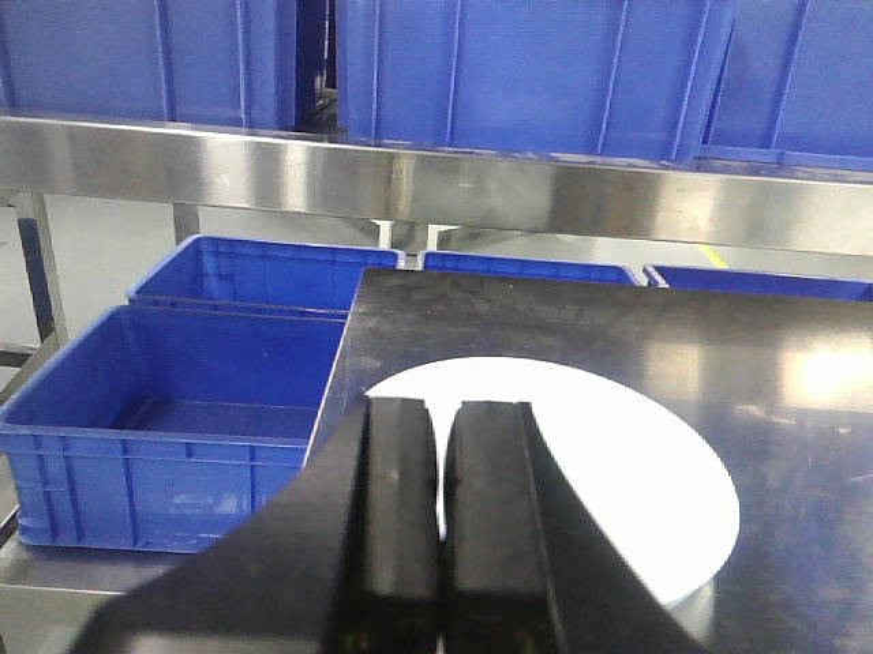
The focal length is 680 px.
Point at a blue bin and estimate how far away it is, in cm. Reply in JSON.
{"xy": [614, 78], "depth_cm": 57.9}
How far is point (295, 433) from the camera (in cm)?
102.6
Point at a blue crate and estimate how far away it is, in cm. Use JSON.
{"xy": [195, 462], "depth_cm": 75.6}
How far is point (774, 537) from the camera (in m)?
0.30
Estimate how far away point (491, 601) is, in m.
0.07
